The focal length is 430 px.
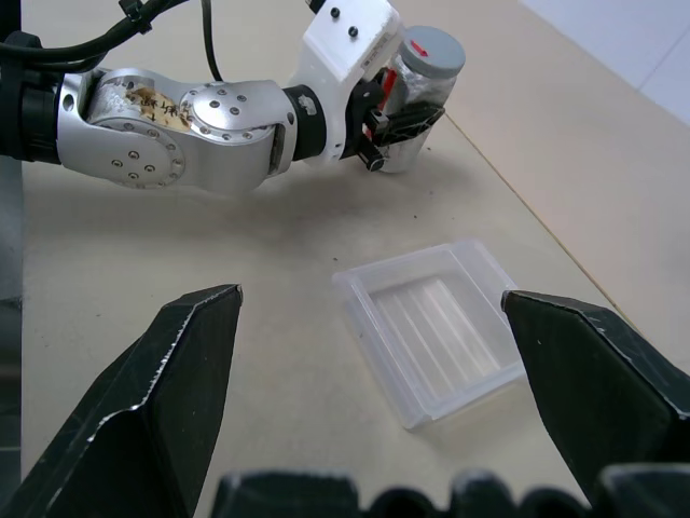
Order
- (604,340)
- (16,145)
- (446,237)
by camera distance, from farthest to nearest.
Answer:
1. (446,237)
2. (16,145)
3. (604,340)

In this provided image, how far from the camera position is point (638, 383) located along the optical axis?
0.202 ft

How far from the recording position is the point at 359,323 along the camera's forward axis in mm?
275

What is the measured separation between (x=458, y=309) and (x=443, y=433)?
9.0 centimetres

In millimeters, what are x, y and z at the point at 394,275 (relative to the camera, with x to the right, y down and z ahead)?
(39, 14, 303)

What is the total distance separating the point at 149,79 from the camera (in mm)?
232

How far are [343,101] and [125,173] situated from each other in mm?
134

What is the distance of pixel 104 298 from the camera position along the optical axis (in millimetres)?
245

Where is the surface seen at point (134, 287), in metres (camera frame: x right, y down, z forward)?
(-0.122, 0.019, 0.253)

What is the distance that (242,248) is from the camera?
0.289 metres

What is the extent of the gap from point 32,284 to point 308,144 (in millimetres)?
182

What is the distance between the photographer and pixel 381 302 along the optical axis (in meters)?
0.287

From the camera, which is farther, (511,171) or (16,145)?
(511,171)

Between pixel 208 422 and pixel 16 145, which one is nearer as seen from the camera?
pixel 208 422

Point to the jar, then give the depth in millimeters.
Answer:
[415,85], 308 millimeters

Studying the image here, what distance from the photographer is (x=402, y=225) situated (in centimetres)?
34.0

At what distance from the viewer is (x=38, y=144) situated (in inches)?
8.71

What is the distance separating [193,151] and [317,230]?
0.110m
